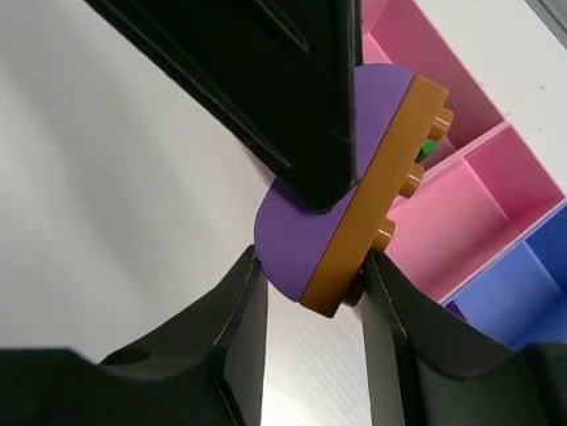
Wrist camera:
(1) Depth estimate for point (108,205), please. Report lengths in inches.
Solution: About 14.7 in.
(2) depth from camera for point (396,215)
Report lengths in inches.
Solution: About 16.4 in.
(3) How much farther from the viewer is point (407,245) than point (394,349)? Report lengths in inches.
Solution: About 13.1 in.
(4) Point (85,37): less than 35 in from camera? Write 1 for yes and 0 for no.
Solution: 1
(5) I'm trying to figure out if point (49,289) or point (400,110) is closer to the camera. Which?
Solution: Point (400,110).
